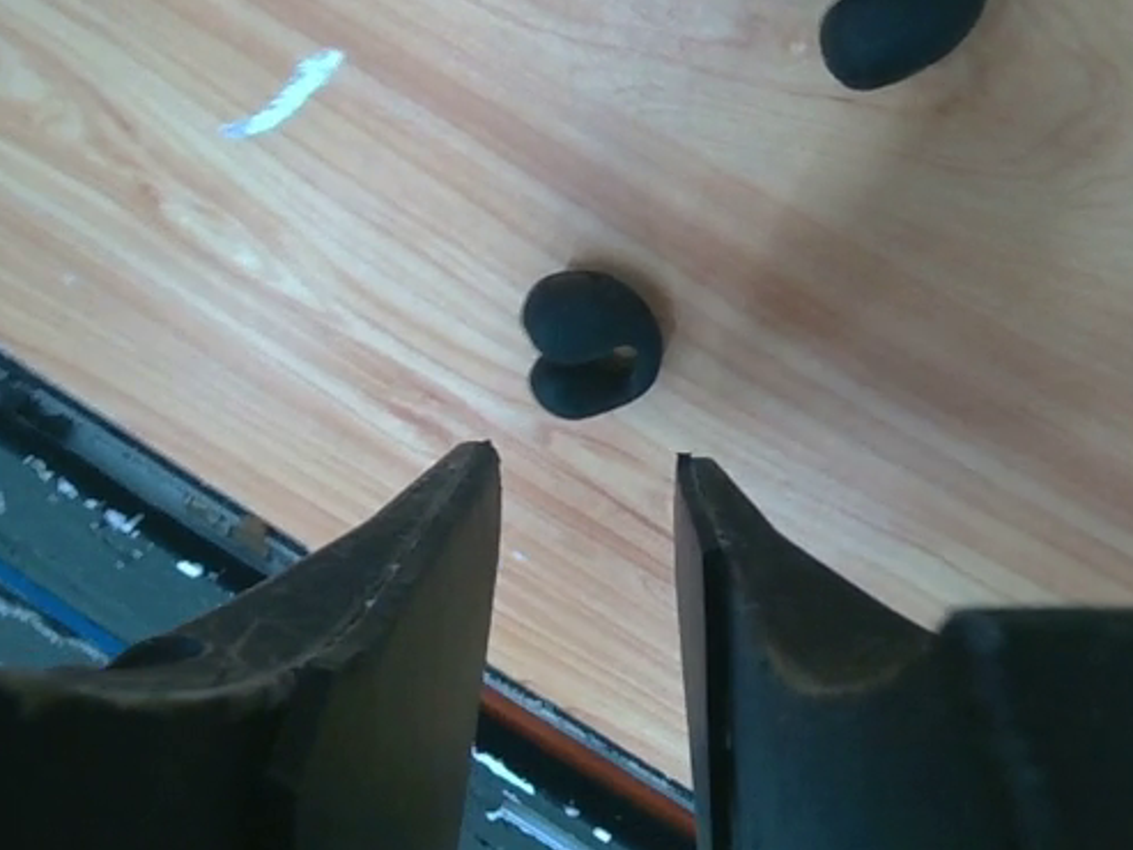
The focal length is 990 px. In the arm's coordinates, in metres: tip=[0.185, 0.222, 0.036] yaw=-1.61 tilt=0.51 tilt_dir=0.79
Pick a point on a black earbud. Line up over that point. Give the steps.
Black earbud: at (594, 334)
Spot straight below the gripper: (630, 407)
Gap right in the picture ~ -0.005 m
Gap up in the picture ~ 0.014 m
Picture right, in the arm's axes = (cos(yaw), sin(yaw)) = (cos(-1.61), sin(-1.61)) = (-0.039, -0.999)
Picture up, in the arm's axes = (-sin(yaw), cos(yaw)) = (0.999, -0.039)
Move = gap right * picture right + gap up * picture up = -0.005 * (-0.039, -0.999) + 0.014 * (0.999, -0.039) = (0.014, 0.004) m
New position = tip + move = (0.185, 0.222) + (0.014, 0.004) = (0.199, 0.226) m
Length of the move = sqrt(0.014**2 + 0.004**2) = 0.015 m
Lined up before the move (within 0.02 m)? 0.015 < 0.02, so yes
